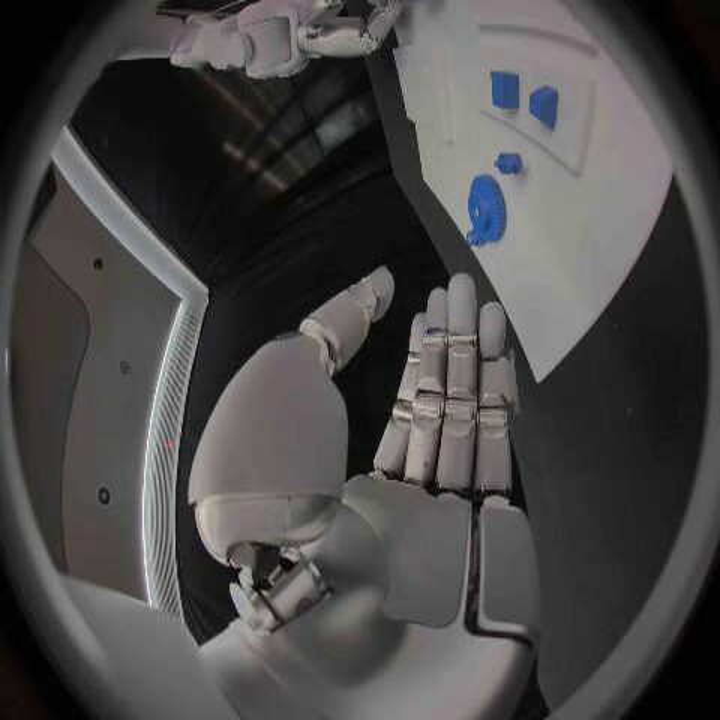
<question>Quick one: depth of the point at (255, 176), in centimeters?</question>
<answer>The point at (255, 176) sits about 104.7 centimeters away.</answer>
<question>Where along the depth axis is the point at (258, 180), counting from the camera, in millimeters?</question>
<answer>Roughly 1080 millimeters from the viewpoint.</answer>
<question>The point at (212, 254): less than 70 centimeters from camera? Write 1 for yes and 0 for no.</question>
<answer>0</answer>
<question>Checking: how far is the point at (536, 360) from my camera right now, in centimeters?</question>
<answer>17.1 centimeters.</answer>
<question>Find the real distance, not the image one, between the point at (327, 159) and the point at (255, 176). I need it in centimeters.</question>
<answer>I get 49.4 centimeters.</answer>
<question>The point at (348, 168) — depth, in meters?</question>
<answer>Estimated at 1.173 meters.</answer>
